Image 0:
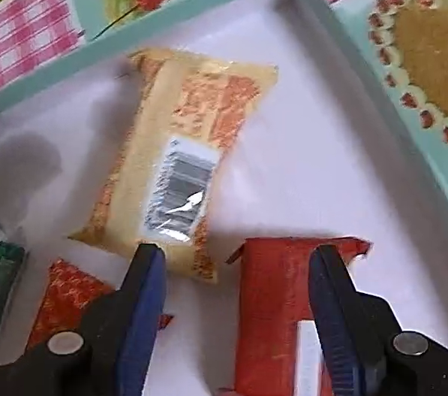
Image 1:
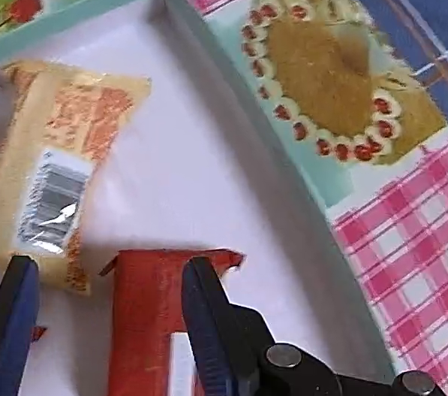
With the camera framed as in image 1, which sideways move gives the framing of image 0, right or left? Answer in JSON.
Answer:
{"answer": "left"}
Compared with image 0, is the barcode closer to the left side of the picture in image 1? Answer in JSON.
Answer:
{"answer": "yes"}
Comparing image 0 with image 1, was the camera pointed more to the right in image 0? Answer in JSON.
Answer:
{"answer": "no"}
